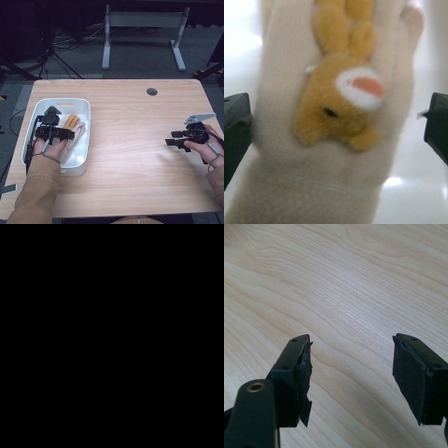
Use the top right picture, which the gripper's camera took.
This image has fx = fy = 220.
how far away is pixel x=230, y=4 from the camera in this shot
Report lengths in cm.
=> 14.6 cm
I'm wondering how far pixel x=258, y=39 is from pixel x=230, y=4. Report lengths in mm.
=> 30 mm
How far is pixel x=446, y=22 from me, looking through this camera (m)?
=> 0.174 m
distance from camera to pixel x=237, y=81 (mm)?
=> 145 mm
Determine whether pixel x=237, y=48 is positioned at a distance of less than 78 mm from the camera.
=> Nope
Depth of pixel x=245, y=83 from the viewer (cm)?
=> 14.6 cm
